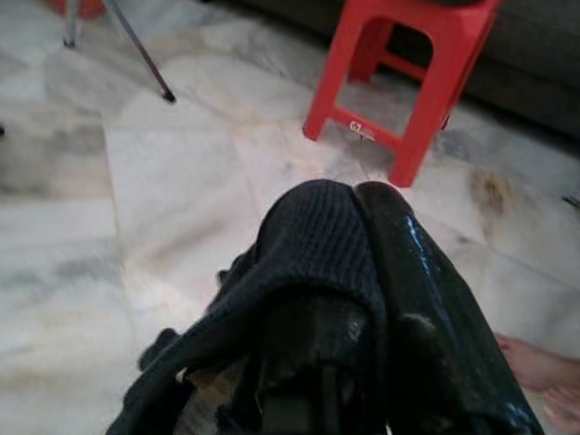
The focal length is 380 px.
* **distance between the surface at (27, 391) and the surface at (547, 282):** 43.4 inches
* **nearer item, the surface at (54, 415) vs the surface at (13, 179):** the surface at (54, 415)
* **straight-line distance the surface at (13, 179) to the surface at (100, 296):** 15.3 inches
